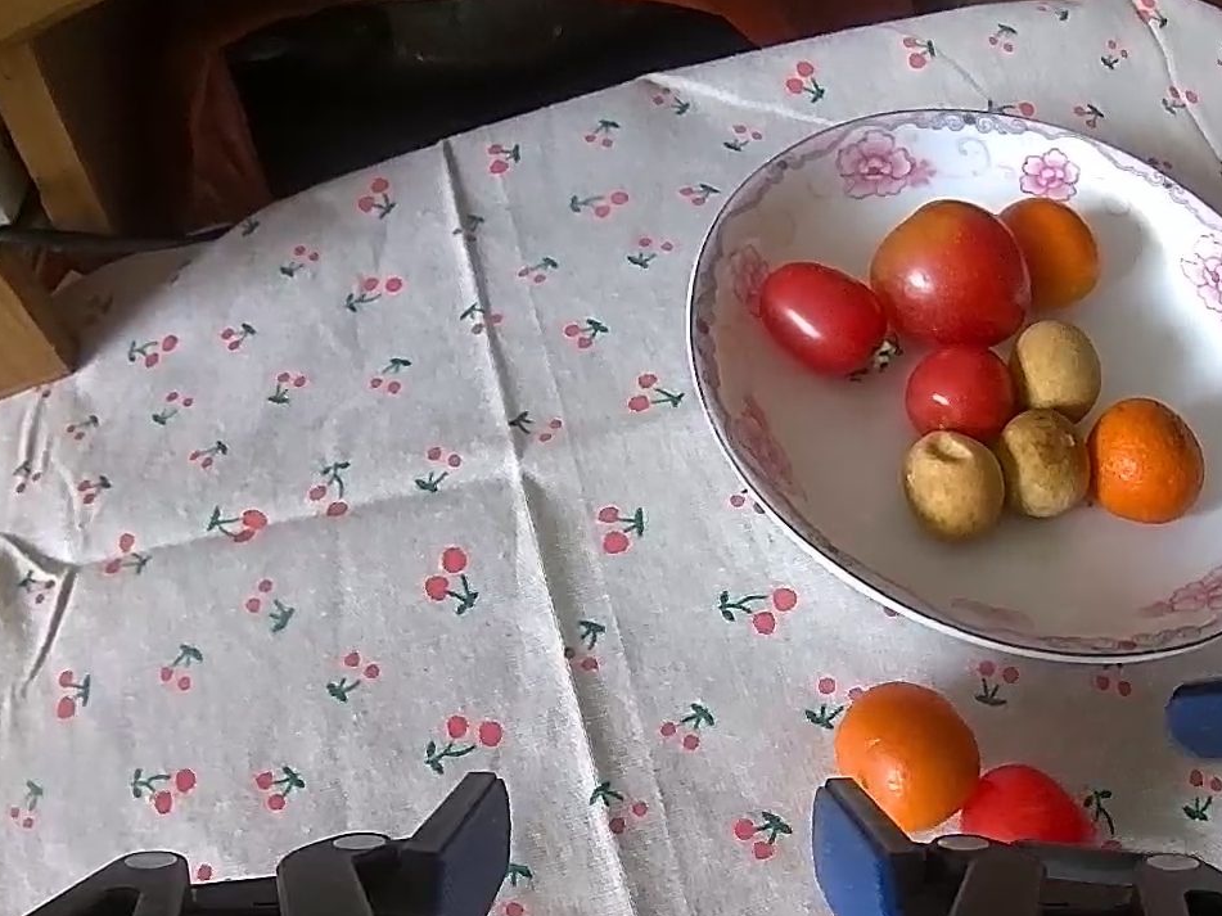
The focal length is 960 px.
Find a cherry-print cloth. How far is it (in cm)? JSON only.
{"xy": [373, 506], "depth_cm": 25.4}
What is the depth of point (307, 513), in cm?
25.5
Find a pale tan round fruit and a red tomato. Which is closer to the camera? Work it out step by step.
Pale tan round fruit: at (951, 472), depth: about 22.0 cm
Red tomato: at (823, 315), depth: about 24.3 cm
Comparison: 22.0 < 24.3
Closer to the camera: pale tan round fruit
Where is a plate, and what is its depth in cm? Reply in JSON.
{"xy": [1186, 315], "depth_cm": 26.2}
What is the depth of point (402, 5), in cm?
33.6
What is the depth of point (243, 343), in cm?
28.6
